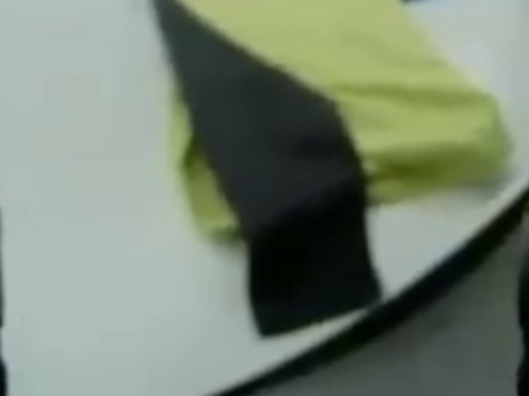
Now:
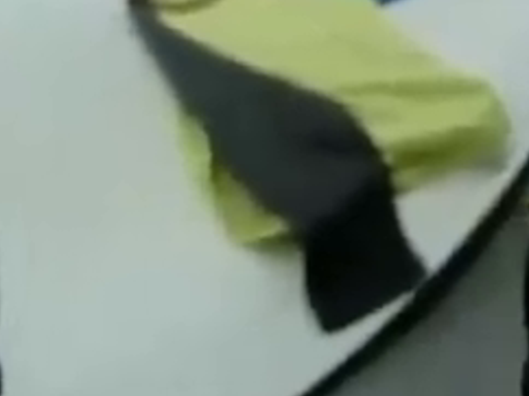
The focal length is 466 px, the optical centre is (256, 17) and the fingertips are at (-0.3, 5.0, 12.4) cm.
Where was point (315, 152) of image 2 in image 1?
[290, 150]
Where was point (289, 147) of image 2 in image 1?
[265, 142]
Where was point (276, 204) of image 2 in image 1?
[234, 197]
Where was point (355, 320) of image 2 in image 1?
[295, 329]
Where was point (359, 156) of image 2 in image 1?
[336, 160]
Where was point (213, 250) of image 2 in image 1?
[177, 237]
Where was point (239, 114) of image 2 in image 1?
[225, 103]
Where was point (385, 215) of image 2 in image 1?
[355, 226]
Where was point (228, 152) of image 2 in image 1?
[206, 139]
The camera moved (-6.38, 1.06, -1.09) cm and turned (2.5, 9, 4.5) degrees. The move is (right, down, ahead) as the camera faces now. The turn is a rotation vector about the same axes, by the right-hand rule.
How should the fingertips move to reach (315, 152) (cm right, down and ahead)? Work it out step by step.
In image 1: (290, 150)
Lens distortion: small
Without the rotation = (290, 150) rotated by (-2.5, -9, -4.5) degrees = (228, 172)
Parallax in x = 228 - 315 = -87 px
Pixels from centre = 228 - 256 = -28 px
Depth = (focal length * move right - pixels from centre * move ahead) / parallax = (466 * (-6.38) - (-28) * (-1.09)) / (-87) = (-2973.08 - 30.52) / (-87) = -3003.6 / (-87) = 34.5 cm
Right of the camera: about 4.6 cm
Down from the camera: about 10.3 cm
Offset = (right, down, depth) - fingertips = (4.6, 10.3, 34.5) - (-0.3, 5.0, 12.4) = (4.9, 5.3, 22.1) cm
Between the fingers? no
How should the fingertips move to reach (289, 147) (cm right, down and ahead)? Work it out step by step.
In image 1: (265, 142)
Lens distortion: small
Without the rotation = (265, 142) rotated by (-2.5, -9, -4.5) degrees = (202, 167)
Parallax in x = 202 - 289 = -87 px
Pixels from centre = 202 - 256 = -54 px
Depth = (focal length * move right - pixels from centre * move ahead) / parallax = (466 * (-6.38) - (-54) * (-1.09)) / (-87) = (-2973.08 - 58.86) / (-87) = -3031.94 / (-87) = 34.8 cm
Right of the camera: about 2.6 cm
Down from the camera: about 10.0 cm
Offset = (right, down, depth) - fingertips = (2.6, 10.0, 34.8) - (-0.3, 5.0, 12.4) = (2.9, 5.0, 22.4) cm
Between the fingers? no
